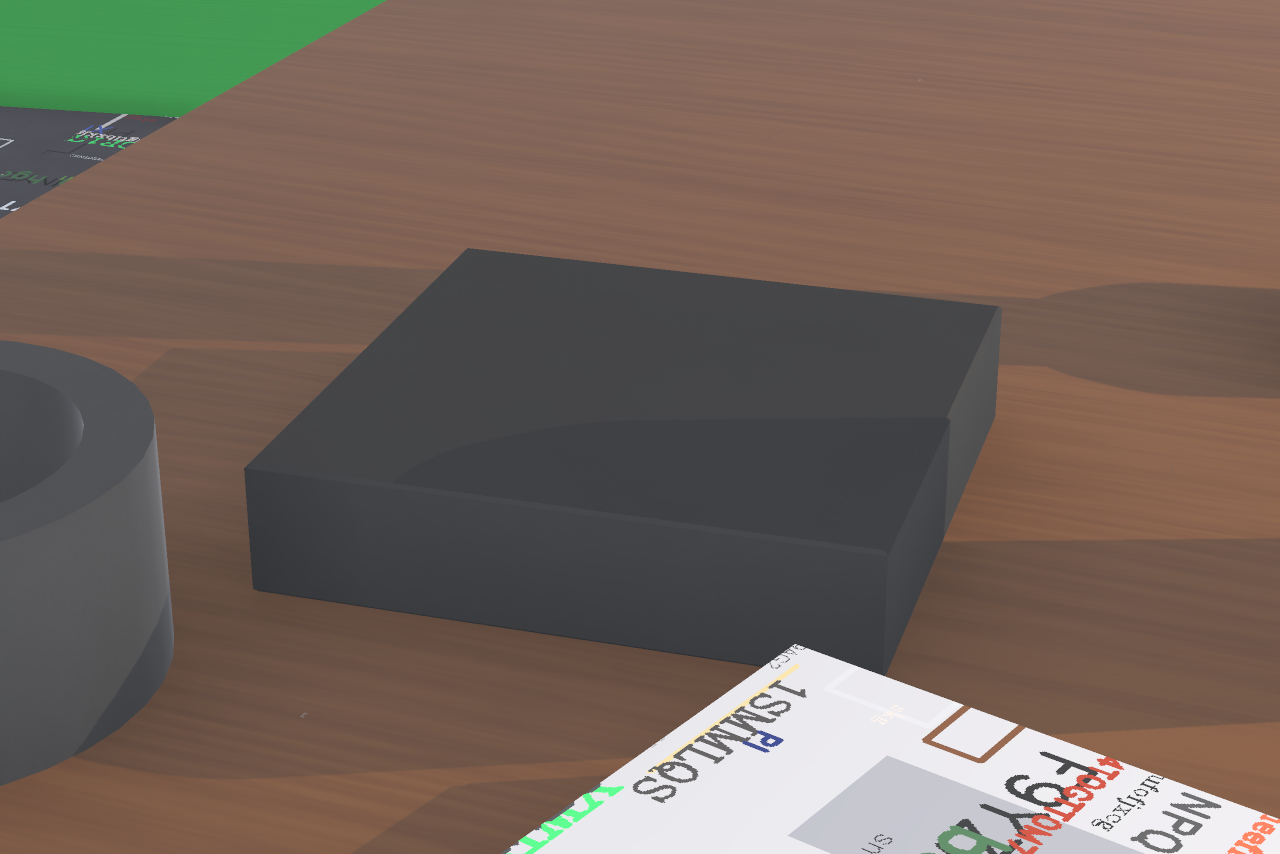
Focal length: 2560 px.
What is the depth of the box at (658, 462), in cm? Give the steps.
True size ≈ 14.5 cm
Edges: (291, 422), (961, 495)
Apparent size = √((961 − 291)² + (495 − 422)²) = 674 px
Distance = focal length × true size / apparent size = 2560 × 14.5 / 674 = 55.1 cm
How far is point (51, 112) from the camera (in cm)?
343.9
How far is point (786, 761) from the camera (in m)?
0.422
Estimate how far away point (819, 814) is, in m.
0.408
